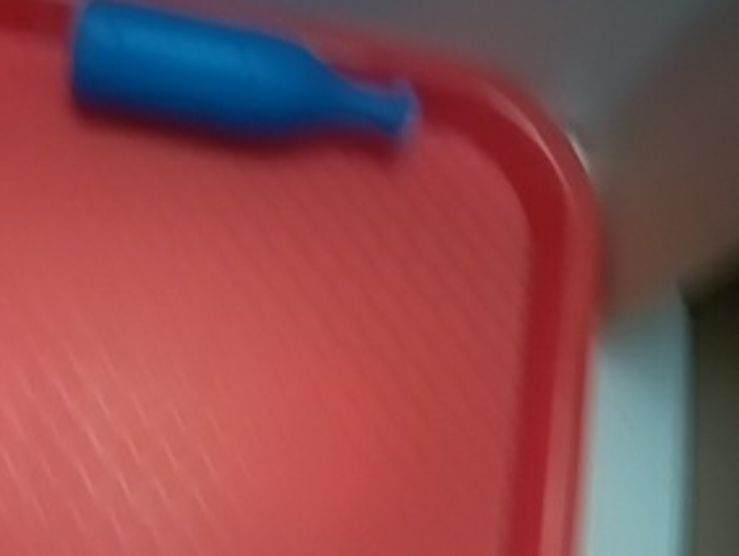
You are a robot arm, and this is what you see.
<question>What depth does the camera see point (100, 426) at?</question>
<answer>25.8 cm.</answer>
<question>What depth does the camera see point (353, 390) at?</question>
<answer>28.5 cm.</answer>
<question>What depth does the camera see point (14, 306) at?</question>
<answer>26.2 cm.</answer>
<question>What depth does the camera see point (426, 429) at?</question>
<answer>28.8 cm.</answer>
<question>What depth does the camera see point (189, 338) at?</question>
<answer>27.5 cm.</answer>
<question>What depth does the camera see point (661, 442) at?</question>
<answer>31.3 cm.</answer>
